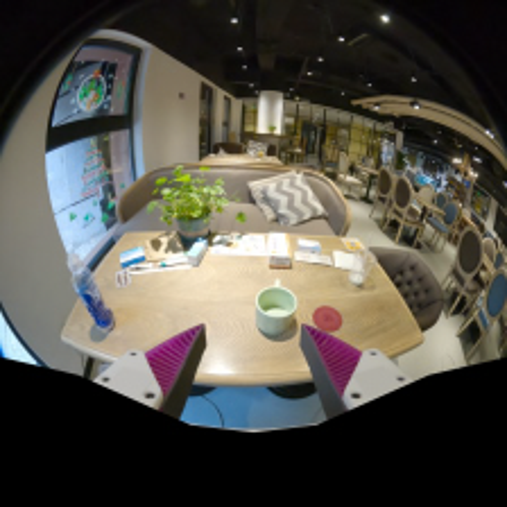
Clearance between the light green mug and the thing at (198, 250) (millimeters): 272
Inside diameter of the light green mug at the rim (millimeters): 95
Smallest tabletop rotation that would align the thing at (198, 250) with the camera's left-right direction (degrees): 75
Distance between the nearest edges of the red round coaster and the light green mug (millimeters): 66
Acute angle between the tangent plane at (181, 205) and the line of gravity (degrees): 21
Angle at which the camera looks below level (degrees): 37
